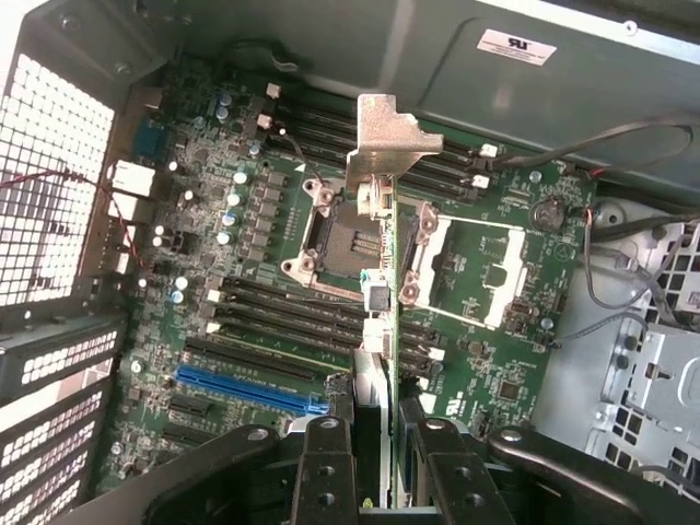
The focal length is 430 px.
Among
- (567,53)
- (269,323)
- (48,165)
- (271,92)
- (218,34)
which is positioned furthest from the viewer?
(269,323)

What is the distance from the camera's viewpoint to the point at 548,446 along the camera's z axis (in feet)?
0.323

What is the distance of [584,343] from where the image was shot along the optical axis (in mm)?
315

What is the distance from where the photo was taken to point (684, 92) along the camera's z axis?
0.596 feet

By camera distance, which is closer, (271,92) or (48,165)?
(48,165)

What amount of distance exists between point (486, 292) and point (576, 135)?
0.112m

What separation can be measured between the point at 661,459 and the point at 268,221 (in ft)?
0.939

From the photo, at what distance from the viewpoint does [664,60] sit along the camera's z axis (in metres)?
0.151

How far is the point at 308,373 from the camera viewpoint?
0.286 metres

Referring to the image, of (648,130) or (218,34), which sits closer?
(648,130)

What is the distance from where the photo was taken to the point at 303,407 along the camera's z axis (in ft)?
0.936

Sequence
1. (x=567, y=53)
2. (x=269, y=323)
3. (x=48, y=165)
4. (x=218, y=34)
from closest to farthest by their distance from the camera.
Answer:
(x=567, y=53) → (x=48, y=165) → (x=218, y=34) → (x=269, y=323)

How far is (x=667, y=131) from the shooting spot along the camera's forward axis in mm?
216

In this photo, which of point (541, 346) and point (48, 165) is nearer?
point (48, 165)

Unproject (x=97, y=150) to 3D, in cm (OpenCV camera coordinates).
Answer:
(-14.4, -6.7, 24.4)

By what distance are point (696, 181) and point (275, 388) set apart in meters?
0.304

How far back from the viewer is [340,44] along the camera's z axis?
0.229 metres

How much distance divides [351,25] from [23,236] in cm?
18.8

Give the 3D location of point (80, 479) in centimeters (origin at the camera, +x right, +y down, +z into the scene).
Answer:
(-17.6, 13.9, 28.0)

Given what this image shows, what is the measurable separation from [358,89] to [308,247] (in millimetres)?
109

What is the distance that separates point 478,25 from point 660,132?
119 millimetres

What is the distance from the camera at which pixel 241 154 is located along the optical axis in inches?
11.31

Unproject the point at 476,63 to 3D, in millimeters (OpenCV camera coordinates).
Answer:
(61, -98, 205)
